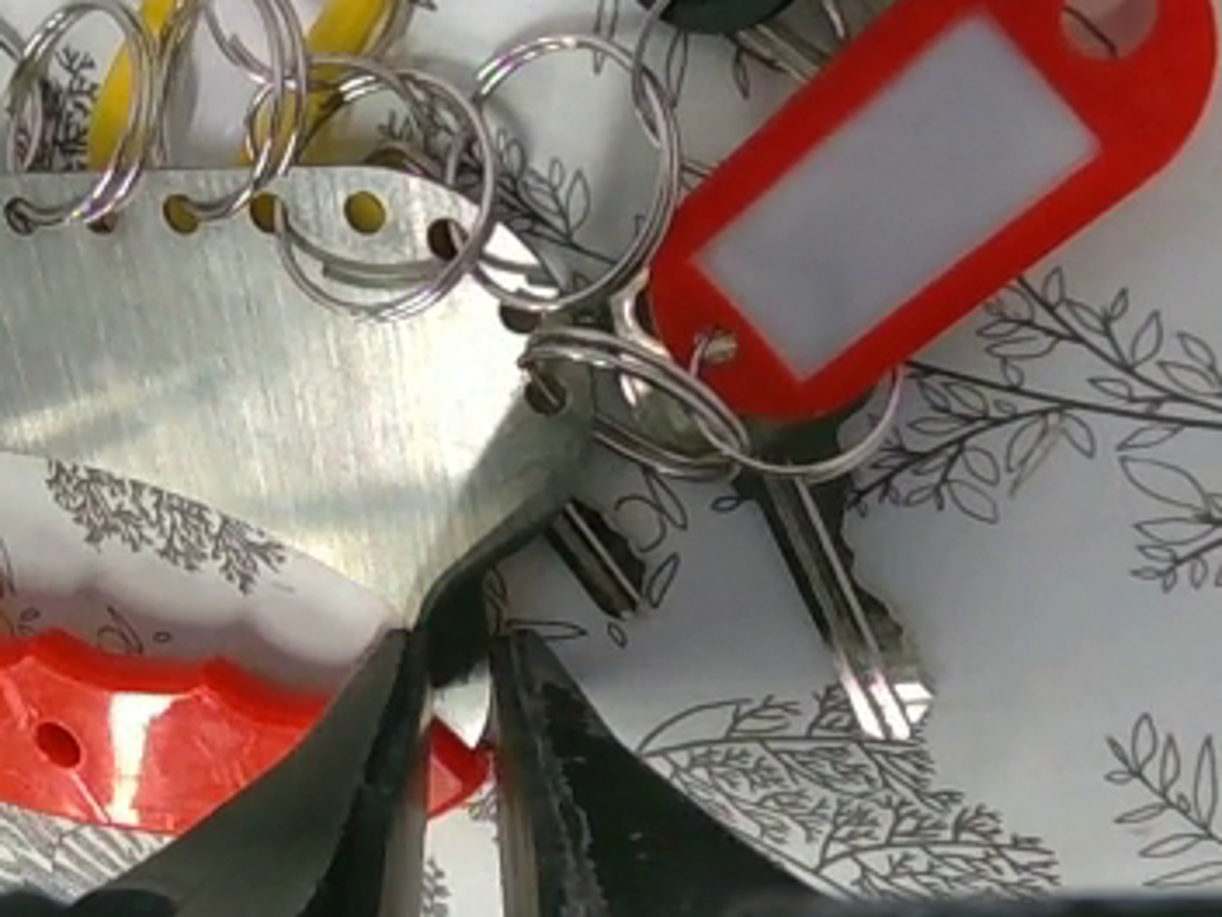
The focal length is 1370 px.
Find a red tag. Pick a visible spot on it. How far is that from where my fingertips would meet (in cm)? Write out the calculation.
Where the fingertips would meet: pixel (467, 654), depth: about 14.9 cm
Red tag: pixel (966, 137), depth: about 10.4 cm
Ahead = object depth - fingertip depth = 10.4 - 14.9 = -4.5 cm
Right of the fingertips: about 3.8 cm
Down from the fingertips: about -4.5 cm
Total distance = sqrt(ahead^2 + right^2 + down^2) = sqrt((-4.5)^2 + 3.8^2 + (-4.5)^2) = 7.4 cm
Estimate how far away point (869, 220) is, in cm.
10.9
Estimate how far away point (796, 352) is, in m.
0.117
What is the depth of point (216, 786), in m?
0.171
